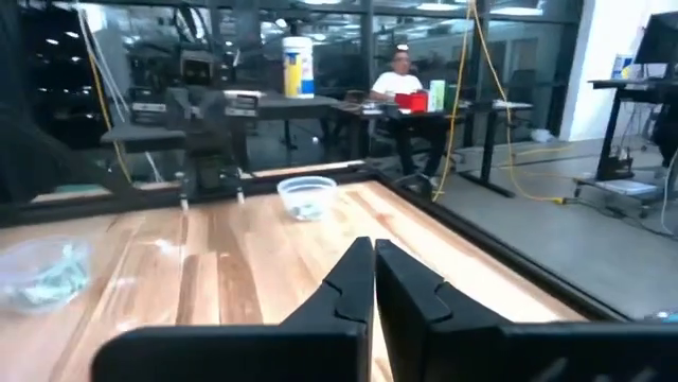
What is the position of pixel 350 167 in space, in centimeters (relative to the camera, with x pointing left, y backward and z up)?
(-1.1, -86.2, 6.2)

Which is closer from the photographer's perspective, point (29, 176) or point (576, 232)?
point (29, 176)

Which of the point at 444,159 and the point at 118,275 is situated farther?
the point at 444,159

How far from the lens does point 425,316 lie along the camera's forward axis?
2.37 inches

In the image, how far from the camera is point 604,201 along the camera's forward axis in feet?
9.625

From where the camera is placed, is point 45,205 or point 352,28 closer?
point 45,205

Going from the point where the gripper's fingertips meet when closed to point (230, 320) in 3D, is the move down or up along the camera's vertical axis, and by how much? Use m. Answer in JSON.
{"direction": "down", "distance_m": 0.120}

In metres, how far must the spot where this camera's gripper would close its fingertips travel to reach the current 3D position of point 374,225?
0.481

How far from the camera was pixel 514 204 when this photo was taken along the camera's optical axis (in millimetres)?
2931

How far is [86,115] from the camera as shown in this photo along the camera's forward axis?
3160 mm

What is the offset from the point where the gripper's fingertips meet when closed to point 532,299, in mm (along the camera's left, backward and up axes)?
(-202, -278, -104)

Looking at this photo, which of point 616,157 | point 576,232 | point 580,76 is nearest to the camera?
point 576,232

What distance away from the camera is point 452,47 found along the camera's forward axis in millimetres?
3544

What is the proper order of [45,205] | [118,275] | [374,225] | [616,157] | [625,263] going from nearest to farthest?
[118,275] → [374,225] → [45,205] → [625,263] → [616,157]

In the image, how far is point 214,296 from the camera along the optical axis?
408 millimetres

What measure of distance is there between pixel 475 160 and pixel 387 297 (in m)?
3.898

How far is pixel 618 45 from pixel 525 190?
7.945 feet

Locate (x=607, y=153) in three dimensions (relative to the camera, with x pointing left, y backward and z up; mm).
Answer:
(-2345, -3039, 343)

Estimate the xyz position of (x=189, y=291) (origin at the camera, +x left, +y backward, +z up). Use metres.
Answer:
(0.193, -0.420, -0.123)

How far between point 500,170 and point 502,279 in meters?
3.622

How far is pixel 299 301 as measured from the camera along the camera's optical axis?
396mm

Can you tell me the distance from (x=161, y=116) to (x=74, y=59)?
136.33 inches

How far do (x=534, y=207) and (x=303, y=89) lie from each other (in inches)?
94.70

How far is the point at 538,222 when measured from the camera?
258.7cm

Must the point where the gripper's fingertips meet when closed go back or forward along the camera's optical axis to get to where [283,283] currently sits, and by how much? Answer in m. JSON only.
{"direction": "forward", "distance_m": 0.322}

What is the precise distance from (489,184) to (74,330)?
132.13 inches

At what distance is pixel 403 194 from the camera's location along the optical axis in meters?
0.722
